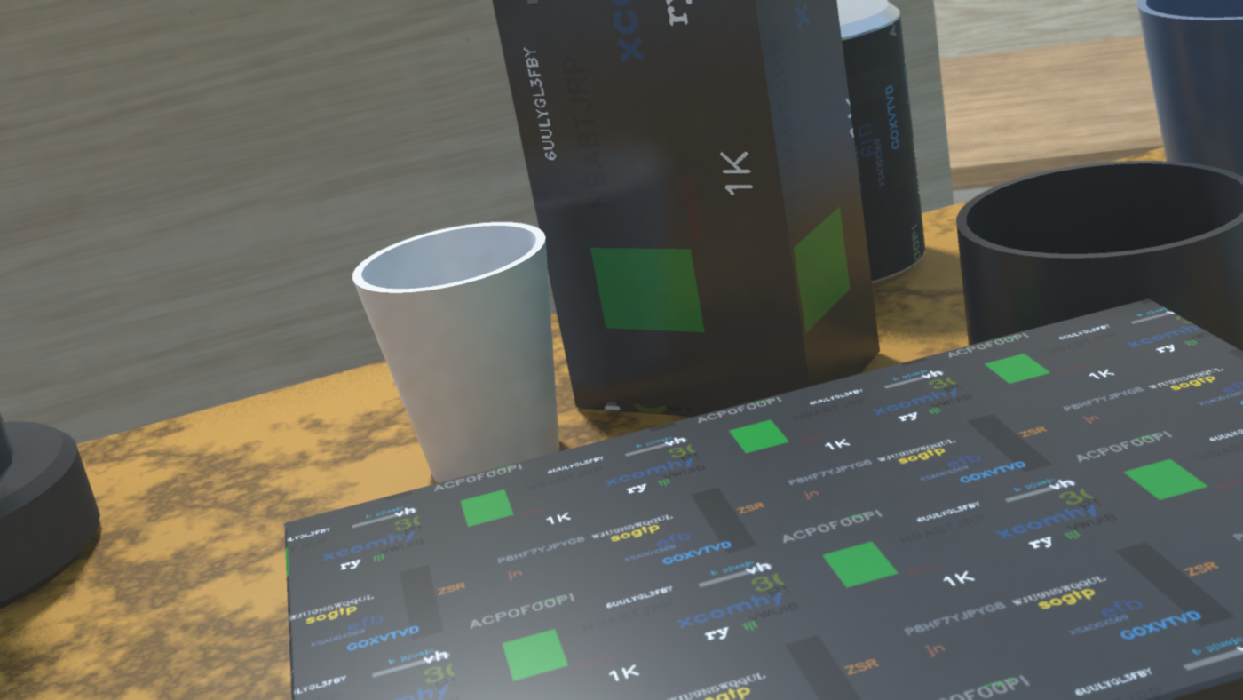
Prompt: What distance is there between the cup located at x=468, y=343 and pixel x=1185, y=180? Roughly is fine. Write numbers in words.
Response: Twenty-three centimetres

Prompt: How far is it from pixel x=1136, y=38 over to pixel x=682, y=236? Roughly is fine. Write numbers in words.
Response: One hundred thirty-five centimetres

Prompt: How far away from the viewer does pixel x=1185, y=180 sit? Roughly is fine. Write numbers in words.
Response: Forty-eight centimetres

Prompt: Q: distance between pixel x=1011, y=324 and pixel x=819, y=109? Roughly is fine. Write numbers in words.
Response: Eleven centimetres

